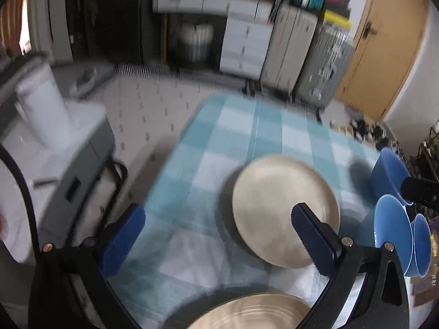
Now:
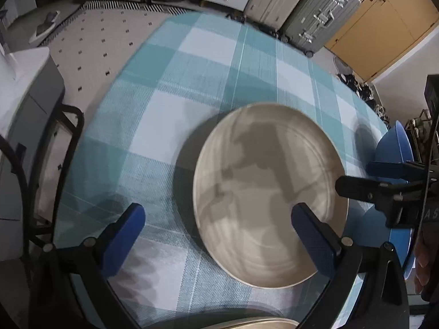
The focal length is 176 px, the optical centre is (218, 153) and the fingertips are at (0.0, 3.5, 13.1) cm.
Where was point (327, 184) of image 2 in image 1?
[323, 204]
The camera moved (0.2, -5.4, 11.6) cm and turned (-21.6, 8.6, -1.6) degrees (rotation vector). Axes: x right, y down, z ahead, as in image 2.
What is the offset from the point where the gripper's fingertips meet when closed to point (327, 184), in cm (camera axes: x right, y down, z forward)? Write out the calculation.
Match in image 1: (323, 204)
Lens distortion: too large to triangulate
Depth by eye ≈ 19.7 cm
Right of the camera ≈ 14.5 cm
Down from the camera ≈ 4.2 cm
Offset = (right, down, depth) − fingertips = (14.5, 4.2, 19.7) − (0.0, 3.5, 13.1) = (14.5, 0.7, 6.6) cm
Between the fingers? no
